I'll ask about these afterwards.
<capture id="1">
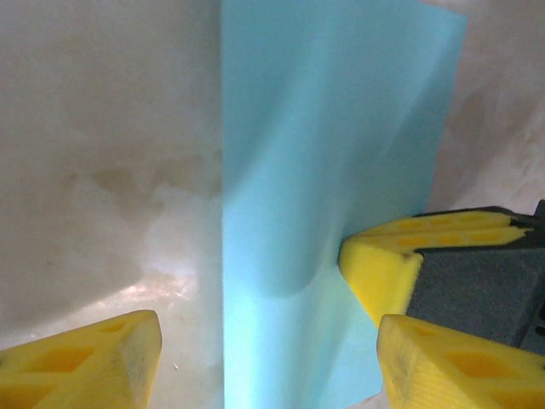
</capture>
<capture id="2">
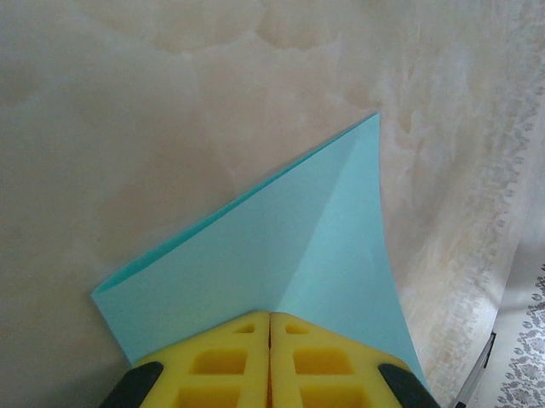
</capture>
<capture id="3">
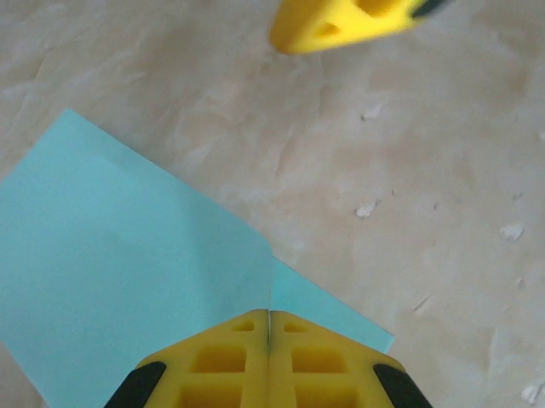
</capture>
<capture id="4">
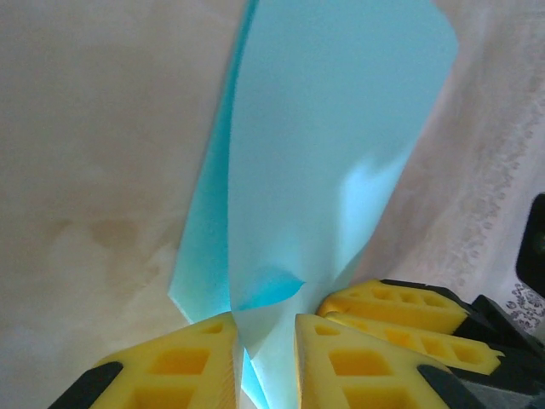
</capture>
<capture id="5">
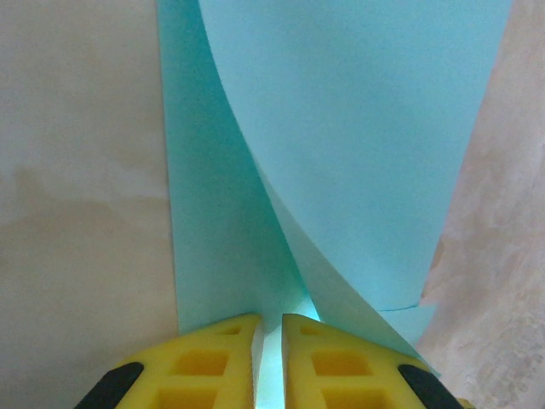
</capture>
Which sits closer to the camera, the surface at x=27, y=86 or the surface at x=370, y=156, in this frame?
the surface at x=27, y=86
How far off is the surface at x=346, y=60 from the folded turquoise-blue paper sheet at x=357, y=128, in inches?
0.7 inches
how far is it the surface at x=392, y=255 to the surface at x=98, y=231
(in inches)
3.8 inches
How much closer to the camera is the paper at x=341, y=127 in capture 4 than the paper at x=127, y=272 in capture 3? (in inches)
1.6 inches
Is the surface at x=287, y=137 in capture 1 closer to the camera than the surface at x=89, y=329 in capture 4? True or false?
false
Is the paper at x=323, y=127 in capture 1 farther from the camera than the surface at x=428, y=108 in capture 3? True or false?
false
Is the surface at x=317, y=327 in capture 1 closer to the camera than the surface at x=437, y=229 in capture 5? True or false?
false
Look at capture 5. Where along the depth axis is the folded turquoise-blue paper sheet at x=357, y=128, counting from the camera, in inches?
3.4 inches
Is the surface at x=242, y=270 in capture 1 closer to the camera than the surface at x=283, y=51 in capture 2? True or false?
false
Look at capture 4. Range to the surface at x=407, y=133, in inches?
5.8 inches
